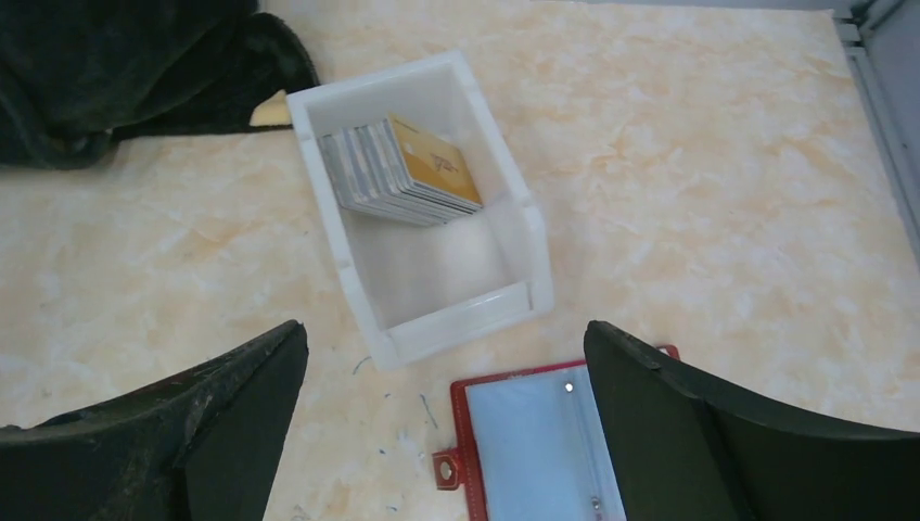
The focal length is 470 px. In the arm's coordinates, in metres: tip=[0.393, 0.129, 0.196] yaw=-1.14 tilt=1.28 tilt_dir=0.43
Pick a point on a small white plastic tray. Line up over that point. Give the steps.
Small white plastic tray: at (461, 318)
Spot straight below the gripper: (449, 400)
Error right in the picture ≈ 0.007 m
Error up in the picture ≈ 0.044 m
Picture right, in the arm's axes = (cos(yaw), sin(yaw)) = (cos(-1.14), sin(-1.14)) = (0.418, -0.909)
Picture up, in the arm's axes = (-sin(yaw), cos(yaw)) = (0.909, 0.418)
Move = error right × picture right + error up × picture up = 0.007 × (0.418, -0.909) + 0.044 × (0.909, 0.418) = (0.043, 0.012) m
New position = tip + move = (0.393, 0.129) + (0.043, 0.012) = (0.436, 0.141) m
Length of the move = √(0.043² + 0.012²) = 0.045 m
Already lined up (within 0.02 m)? 0.045 ≥ 0.02, so no
